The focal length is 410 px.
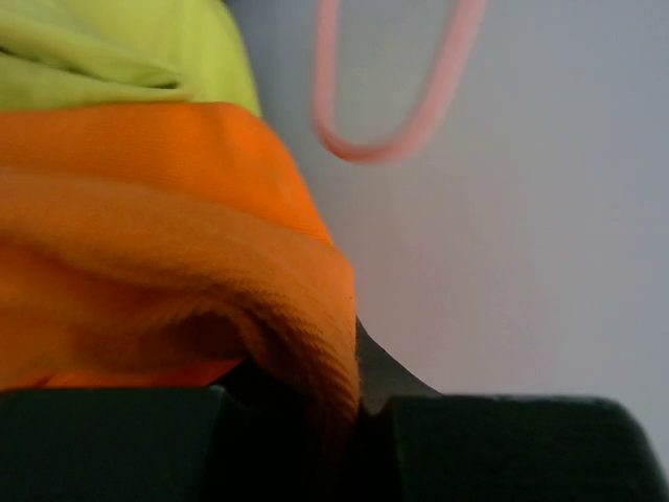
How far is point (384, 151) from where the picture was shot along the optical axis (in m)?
0.27

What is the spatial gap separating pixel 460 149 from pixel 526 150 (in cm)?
3.6

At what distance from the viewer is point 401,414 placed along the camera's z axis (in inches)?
1.29

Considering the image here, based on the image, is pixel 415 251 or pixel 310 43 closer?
pixel 415 251

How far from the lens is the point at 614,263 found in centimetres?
21.0

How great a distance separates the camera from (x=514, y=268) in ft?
0.76

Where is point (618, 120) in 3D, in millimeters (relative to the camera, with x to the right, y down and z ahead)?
(148, -70, 210)

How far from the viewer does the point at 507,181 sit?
0.761ft

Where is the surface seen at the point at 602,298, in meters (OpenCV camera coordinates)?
(0.141, 0.023, 0.213)

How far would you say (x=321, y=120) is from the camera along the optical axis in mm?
296

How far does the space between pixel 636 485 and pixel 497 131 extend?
233 mm

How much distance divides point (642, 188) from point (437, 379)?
0.15m

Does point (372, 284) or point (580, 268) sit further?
point (372, 284)

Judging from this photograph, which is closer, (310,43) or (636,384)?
(636,384)

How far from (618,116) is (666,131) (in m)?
0.02

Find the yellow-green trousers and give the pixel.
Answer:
(116, 47)

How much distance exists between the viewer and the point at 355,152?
282 mm

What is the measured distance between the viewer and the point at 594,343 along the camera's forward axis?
0.707ft
